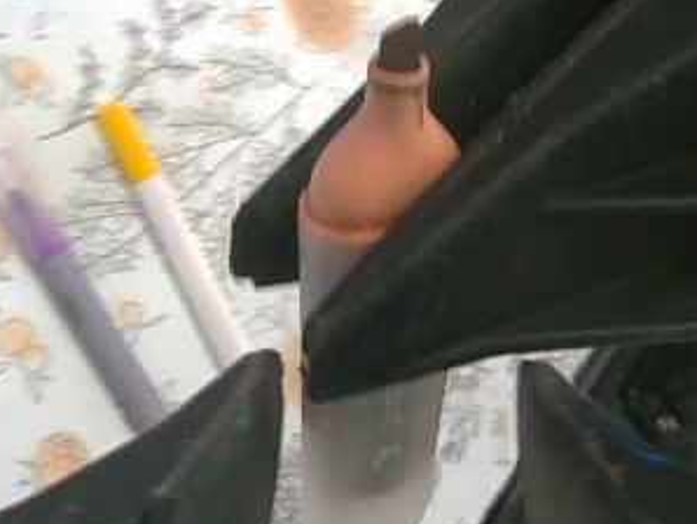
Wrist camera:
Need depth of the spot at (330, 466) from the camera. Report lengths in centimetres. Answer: 15.5
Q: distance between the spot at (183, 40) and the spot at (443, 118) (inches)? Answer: 10.8
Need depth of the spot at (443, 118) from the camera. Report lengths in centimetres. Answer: 12.4
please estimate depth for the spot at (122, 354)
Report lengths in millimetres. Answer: 323
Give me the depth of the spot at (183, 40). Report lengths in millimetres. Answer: 376
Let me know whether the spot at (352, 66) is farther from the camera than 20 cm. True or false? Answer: true
